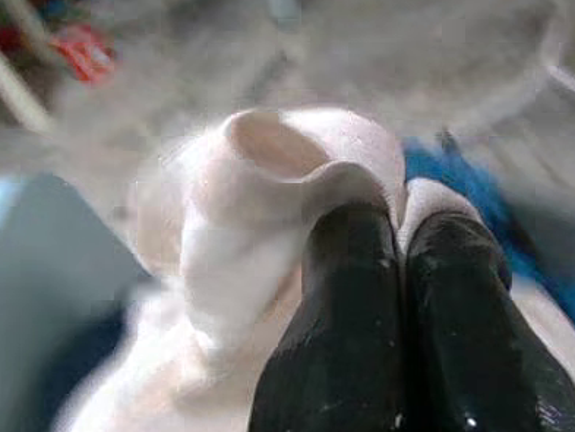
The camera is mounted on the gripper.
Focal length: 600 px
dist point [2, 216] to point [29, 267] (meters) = 0.032
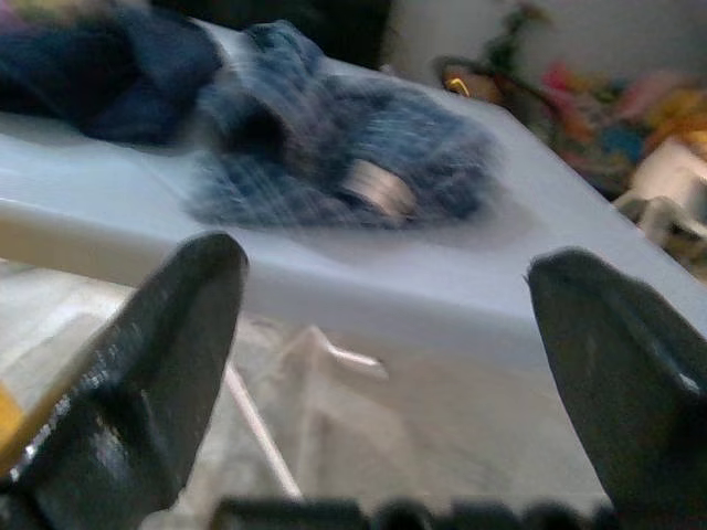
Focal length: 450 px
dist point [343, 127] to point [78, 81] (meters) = 0.205
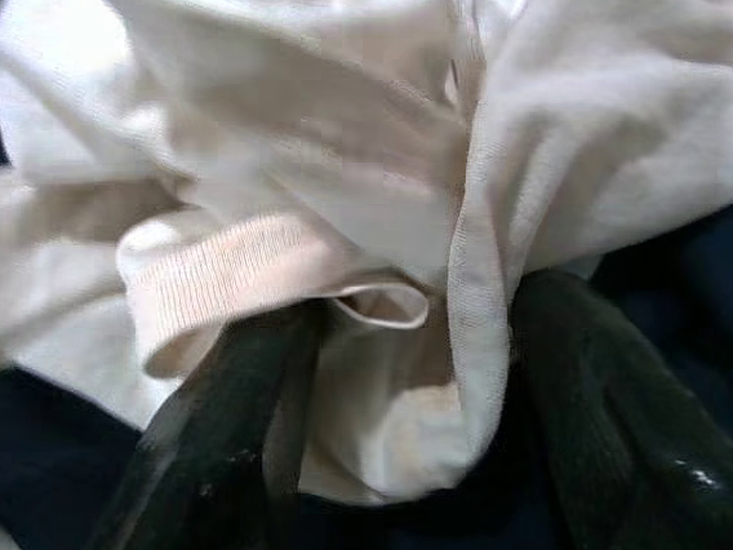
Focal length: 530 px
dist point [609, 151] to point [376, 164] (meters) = 0.037
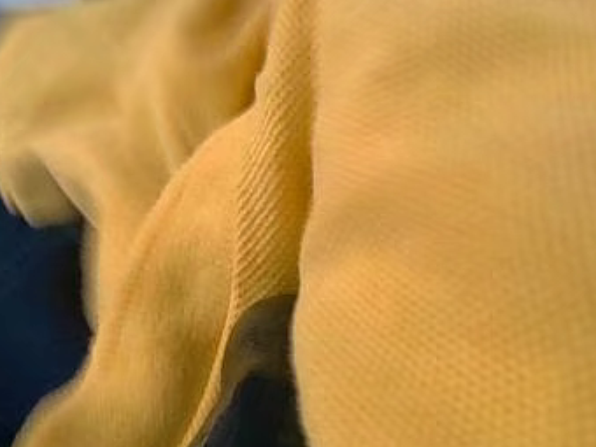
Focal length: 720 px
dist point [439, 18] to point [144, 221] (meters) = 0.054
